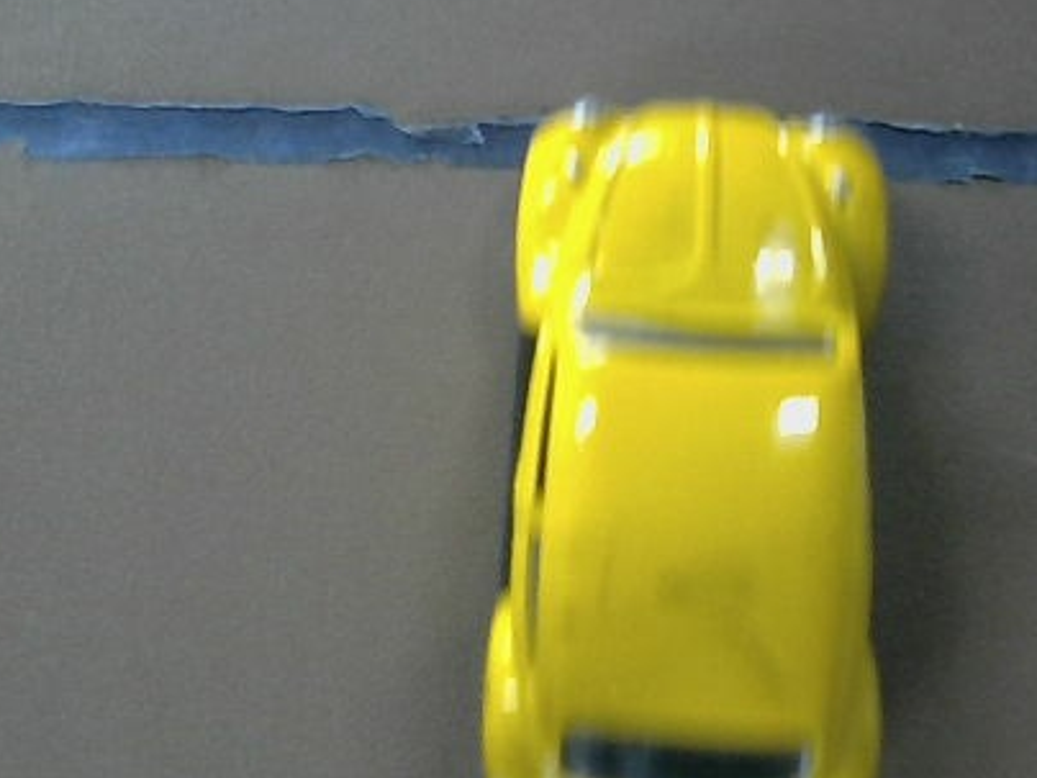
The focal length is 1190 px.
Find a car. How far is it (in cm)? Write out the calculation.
Location: (694, 478)
Edge pixels: (513, 481), (870, 486)
Span in pixels = sqrt((870 - 513)**2 + (486 - 481)**2) = 357 px
Actual span ~ 4.0 cm
Distance from the camera = focal length * actual span / span in pixels = 1190 * 4.0 / 357 = 13.3 cm
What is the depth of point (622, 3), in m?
0.182
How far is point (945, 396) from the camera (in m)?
0.166
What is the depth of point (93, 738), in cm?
15.8
